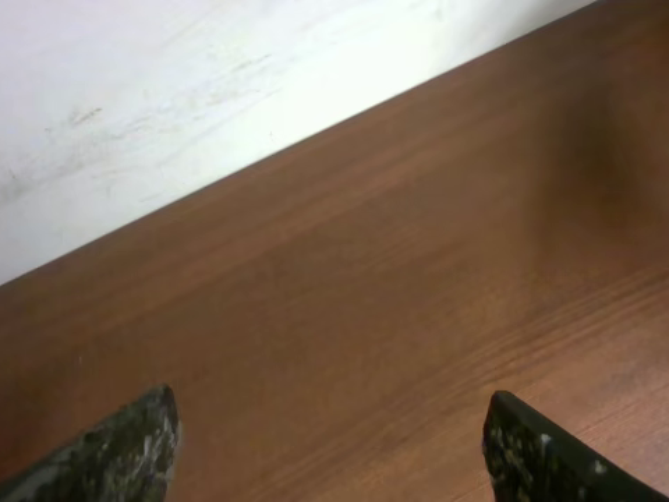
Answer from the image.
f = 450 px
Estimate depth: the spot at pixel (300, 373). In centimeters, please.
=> 48.7
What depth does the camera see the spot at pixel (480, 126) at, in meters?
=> 0.619
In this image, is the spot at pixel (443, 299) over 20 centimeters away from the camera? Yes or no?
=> yes
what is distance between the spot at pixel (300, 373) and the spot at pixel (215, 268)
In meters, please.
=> 0.183
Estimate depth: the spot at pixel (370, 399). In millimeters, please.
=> 458
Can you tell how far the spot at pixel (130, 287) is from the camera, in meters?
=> 0.587
